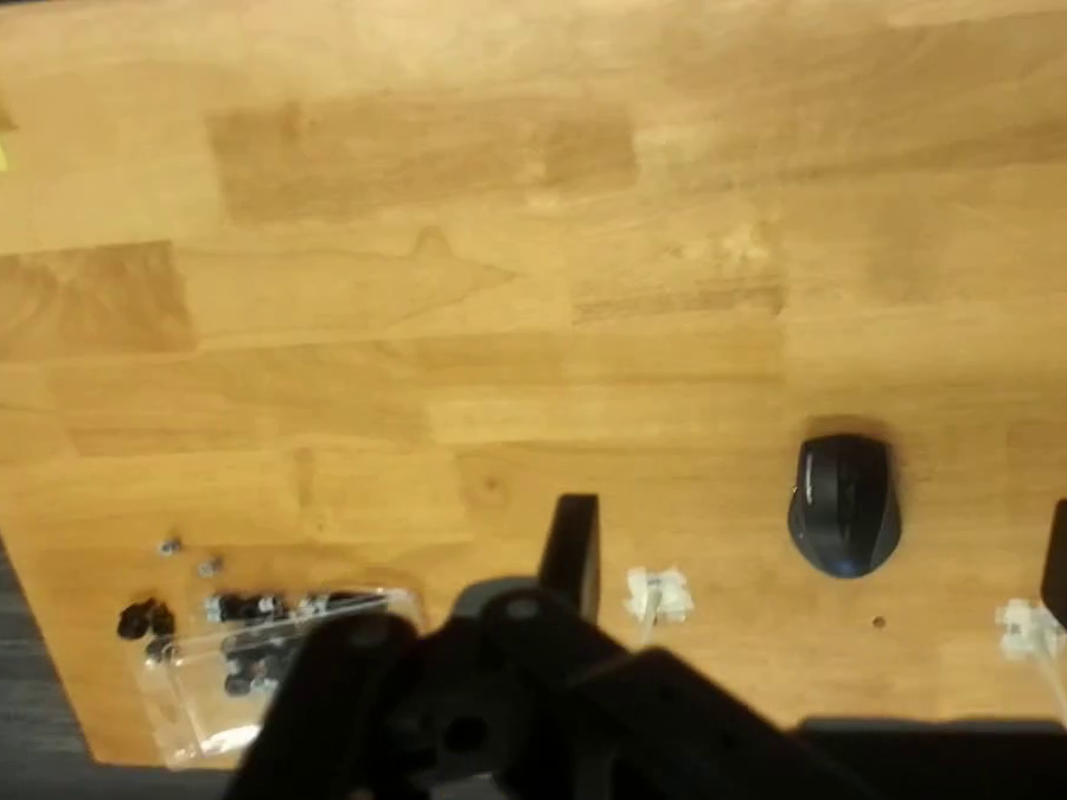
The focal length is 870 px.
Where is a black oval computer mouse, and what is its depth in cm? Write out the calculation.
Position in the image: (842, 509)
Opposite edges: (845, 433), (845, 578)
Apparent size = 578 - 433 = 145 px
Physical size ≈ 9.2 cm
Distance from the camera = focal length × physical size / apparent size = 870 × 9.2 / 145 = 55.2 cm
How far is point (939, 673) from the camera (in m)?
0.608
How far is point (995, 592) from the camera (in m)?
0.578
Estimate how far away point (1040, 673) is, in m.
0.595
